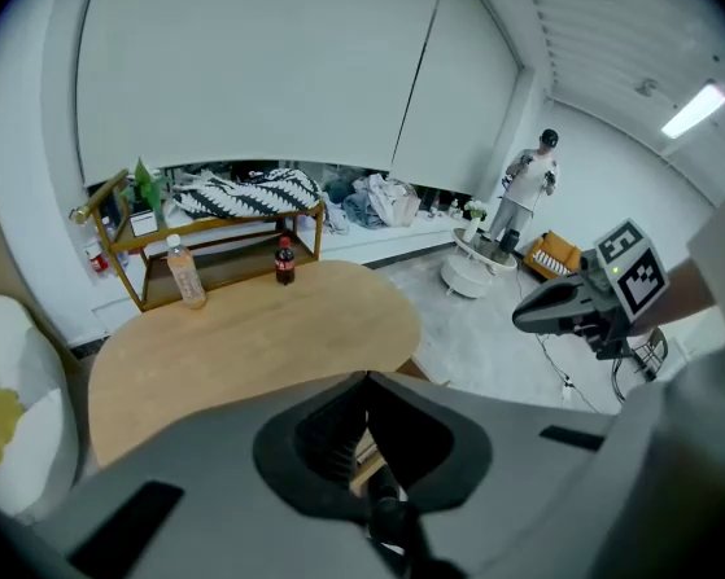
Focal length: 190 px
The spot at pixel 376,244 lies at roughly 1.41 metres from the camera.
From the lens, the bench at pixel 252,337 is about 0.47 metres away.
In camera coordinates, the dark bottle at pixel 285,262 has a depth of 0.57 metres.
The camera is separated from the spot at pixel 346,268 by 0.78 metres.
The z-distance from the camera to the spot at pixel 214,152 is 0.61 metres.
As the crow flies, the bench at pixel 252,337 to the spot at pixel 214,152 is 0.81 metres.
Looking through the camera, the spot at pixel 402,271 is about 1.72 metres away.
Going straight from the spot at pixel 346,268 to the spot at pixel 376,244 covers 0.70 metres.
